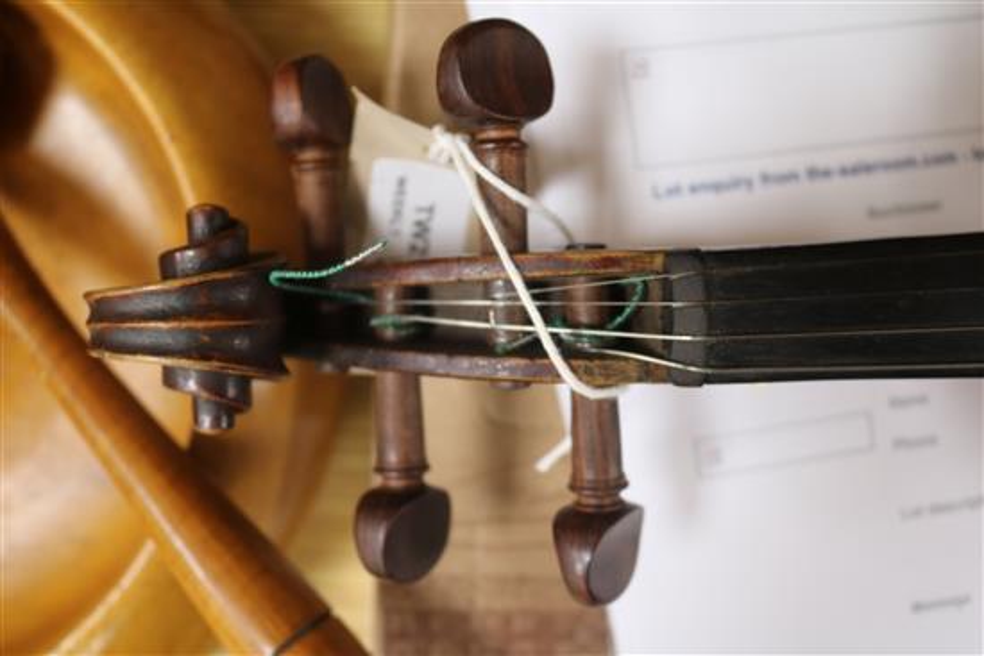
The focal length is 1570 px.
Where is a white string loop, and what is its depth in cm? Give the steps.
Location: (467, 172)
Opposite edges: (442, 126), (589, 397)
Apparent size = sqrt((589 - 442)**2 + (397 - 126)**2) = 308 px
True size ~ 5.7 cm
Depth = focal length * true size / apparent size = 1570 * 5.7 / 308 = 29.1 cm
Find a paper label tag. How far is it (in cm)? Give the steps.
Location: (417, 210)
Opposite edges: (373, 172), (466, 249)
Apparent size = sqrt((466 - 373)**2 + (249 - 172)**2) = 121 px
True size ~ 2.5 cm
Depth = focal length * true size / apparent size = 1570 * 2.5 / 121 = 32.4 cm
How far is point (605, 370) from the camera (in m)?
0.27
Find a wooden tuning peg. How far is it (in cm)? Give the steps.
Location: (494, 120)
Opposite edges: (491, 20), (512, 385)
Apparent size = sqrt((512 - 491)**2 + (385 - 20)**2) = 366 px
True size ~ 6.4 cm
Depth = focal length * true size / apparent size = 1570 * 6.4 / 366 = 27.5 cm
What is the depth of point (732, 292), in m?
0.27
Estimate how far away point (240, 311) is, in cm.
28.3
